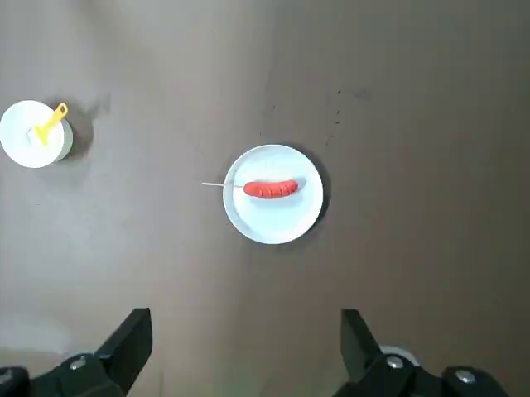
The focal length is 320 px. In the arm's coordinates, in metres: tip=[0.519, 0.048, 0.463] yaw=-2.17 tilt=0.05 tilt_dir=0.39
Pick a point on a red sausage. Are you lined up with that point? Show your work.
Red sausage: pixel (258, 189)
Going straight down, the gripper lands at: (272, 207)
Error right in the picture ~ -0.024 m
Error up in the picture ~ 0.035 m
Picture right, in the arm's axes = (cos(yaw), sin(yaw)) = (cos(-2.17), sin(-2.17)) = (-0.564, -0.826)
Picture up, in the arm's axes = (-sin(yaw), cos(yaw)) = (0.826, -0.564)
Move = error right * picture right + error up * picture up = -0.024 * (-0.564, -0.826) + 0.035 * (0.826, -0.564) = (0.042, 0.000) m
New position = tip + move = (0.519, 0.048) + (0.042, 0.000) = (0.561, 0.048) m
Length of the move = sqrt(0.042**2 + 0.000**2) = 0.042 m
Lined up (within 0.02 m)? 0.042 >= 0.02, so no
